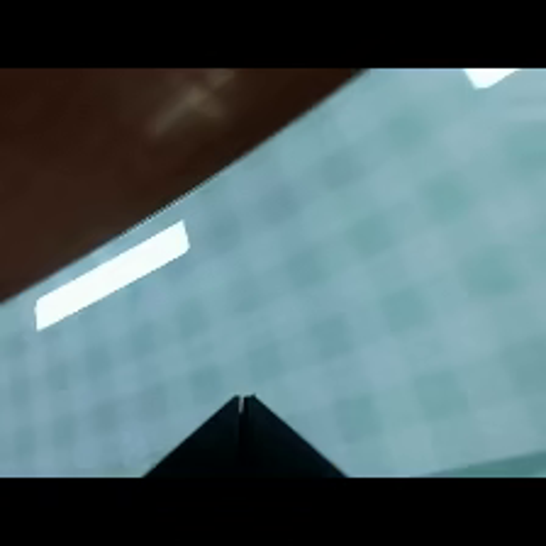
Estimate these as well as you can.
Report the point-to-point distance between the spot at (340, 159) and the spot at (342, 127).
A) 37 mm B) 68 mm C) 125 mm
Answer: A) 37 mm
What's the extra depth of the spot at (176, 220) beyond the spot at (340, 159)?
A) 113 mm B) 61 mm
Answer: A) 113 mm
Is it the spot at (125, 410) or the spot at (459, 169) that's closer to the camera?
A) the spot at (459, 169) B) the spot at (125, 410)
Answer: A) the spot at (459, 169)
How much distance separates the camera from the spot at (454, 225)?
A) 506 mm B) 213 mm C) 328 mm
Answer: A) 506 mm
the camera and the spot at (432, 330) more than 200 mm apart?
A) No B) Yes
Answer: B) Yes
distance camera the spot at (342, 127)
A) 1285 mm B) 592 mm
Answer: B) 592 mm
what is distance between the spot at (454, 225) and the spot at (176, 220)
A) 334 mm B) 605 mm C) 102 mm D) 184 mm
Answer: A) 334 mm
